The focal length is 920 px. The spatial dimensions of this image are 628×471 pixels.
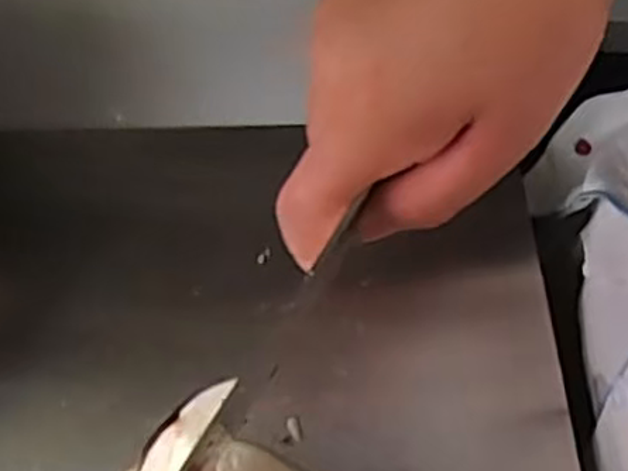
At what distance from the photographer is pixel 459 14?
25.9 centimetres

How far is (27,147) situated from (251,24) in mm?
146

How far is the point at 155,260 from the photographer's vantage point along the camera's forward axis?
48.1 centimetres

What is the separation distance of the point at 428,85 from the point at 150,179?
0.765 ft

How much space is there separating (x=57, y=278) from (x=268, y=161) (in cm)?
12.4

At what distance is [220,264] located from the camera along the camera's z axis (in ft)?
1.59

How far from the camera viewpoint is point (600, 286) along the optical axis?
1.326 ft

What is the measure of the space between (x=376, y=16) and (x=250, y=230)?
22.8 cm

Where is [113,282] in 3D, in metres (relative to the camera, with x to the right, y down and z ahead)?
(-0.104, 0.024, 0.481)

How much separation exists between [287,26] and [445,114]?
0.27 m

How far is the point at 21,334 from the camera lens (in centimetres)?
47.6

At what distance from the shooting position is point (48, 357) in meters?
0.48

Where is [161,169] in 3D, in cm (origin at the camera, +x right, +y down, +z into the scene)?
(-7.7, -3.4, 46.2)

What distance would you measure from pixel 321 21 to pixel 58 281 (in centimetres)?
24.6

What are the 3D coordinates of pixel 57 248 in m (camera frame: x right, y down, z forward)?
(-0.131, 0.006, 0.469)

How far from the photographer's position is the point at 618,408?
1.252 ft

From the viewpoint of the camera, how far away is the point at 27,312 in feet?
1.56

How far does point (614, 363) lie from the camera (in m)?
0.39
